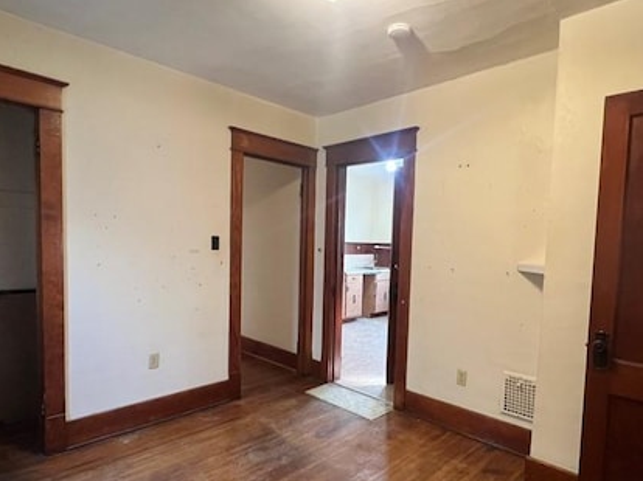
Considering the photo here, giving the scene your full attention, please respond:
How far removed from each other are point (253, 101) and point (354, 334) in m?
3.57

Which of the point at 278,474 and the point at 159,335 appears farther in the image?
the point at 159,335

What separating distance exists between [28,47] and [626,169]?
10.1 ft

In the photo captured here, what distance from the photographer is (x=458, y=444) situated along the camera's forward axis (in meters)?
2.58

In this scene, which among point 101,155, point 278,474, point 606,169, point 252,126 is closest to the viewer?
point 606,169

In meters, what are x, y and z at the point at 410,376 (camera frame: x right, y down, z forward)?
(0.69, 1.06, 3.05)

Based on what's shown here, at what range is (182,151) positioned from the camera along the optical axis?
298cm

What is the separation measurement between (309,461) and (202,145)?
2.30m

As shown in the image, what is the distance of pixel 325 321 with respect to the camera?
150 inches

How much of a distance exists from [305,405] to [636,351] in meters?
2.28

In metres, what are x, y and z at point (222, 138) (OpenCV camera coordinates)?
(-0.75, -0.76, 3.21)

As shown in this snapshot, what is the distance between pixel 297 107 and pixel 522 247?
219cm

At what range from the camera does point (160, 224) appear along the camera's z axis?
2869 mm

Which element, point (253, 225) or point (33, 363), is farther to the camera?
point (253, 225)

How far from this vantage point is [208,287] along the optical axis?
10.3 feet

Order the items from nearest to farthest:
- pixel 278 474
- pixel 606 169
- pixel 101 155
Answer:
pixel 606 169
pixel 278 474
pixel 101 155

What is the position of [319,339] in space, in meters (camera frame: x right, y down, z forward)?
(-0.02, 0.96, 3.86)

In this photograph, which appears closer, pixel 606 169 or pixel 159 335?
pixel 606 169

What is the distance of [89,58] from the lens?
8.48ft

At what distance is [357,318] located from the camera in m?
6.89

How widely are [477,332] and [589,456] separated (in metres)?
1.00

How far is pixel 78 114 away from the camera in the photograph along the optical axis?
8.33 feet

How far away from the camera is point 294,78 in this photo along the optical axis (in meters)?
2.98
